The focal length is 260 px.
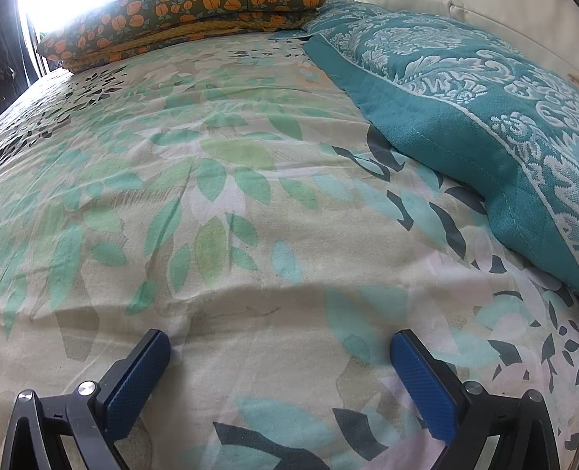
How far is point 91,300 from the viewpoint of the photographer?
9.8 cm

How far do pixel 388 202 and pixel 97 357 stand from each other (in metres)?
0.172

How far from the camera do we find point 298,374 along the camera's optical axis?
0.084 meters

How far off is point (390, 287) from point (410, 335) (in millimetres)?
25

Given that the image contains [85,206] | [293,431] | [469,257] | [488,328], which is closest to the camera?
[293,431]

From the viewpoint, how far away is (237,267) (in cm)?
11.4

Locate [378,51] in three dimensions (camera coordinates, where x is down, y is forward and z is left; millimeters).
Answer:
(-250, 271, -122)

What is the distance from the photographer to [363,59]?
12.18 inches

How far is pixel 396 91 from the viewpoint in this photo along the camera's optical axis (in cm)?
22.1

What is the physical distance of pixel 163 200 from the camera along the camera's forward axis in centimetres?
14.3

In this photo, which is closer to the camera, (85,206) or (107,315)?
(107,315)

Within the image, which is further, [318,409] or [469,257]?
[469,257]

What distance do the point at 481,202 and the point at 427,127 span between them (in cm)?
6.7

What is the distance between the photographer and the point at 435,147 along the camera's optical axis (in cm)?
15.7

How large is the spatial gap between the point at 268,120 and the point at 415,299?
0.180 m

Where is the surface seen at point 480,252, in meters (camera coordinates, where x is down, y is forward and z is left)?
(0.008, 0.125, -0.115)

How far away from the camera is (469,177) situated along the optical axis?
149 mm
